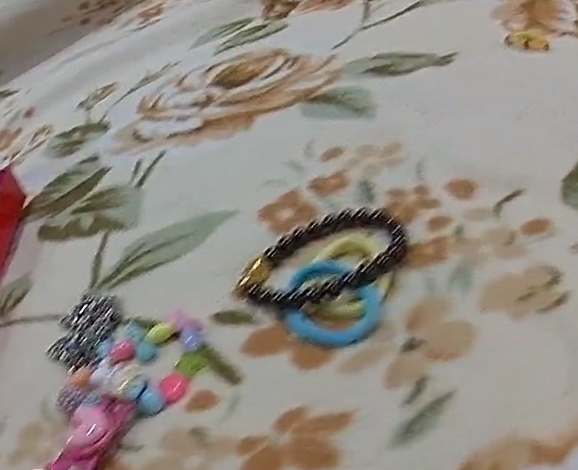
Q: Give the depth of the surface at (235, 44) relative to the camera. A rough figure will do.
A: 43 centimetres
Q: What's the distance from my viewpoint to the surface at (137, 3)? A rough figure will do.
A: 54 centimetres
Q: From where this photo was taken, how far away is the surface at (222, 437)? A rough figure will do.
A: 17 centimetres
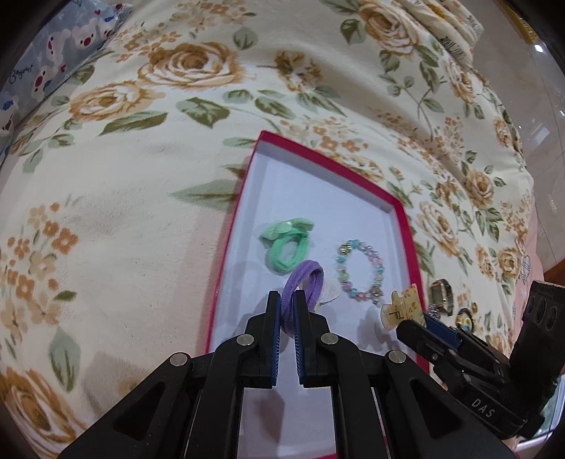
Q: Give the depth of the surface at (124, 266) relative to the camera. A rough figure will do.
A: 13 centimetres
Q: What's the distance from my viewpoint to the surface at (157, 212)? A rough figure will do.
A: 16 centimetres
Q: From where this photo was taken, how far away is the surface at (381, 168)? A rough figure will do.
A: 34 centimetres
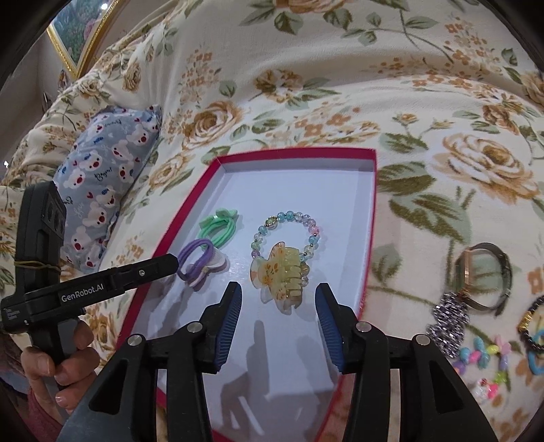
Q: Give the depth of the surface at (165, 143) relative to the camera. A rough figure will do.
A: 51 centimetres
Q: What's the distance from my viewpoint to the surface at (344, 62)? A rough figure will do.
A: 29 centimetres
Q: From where this photo was taken, how far away is the surface at (367, 345)? A rough figure will do.
A: 6 centimetres
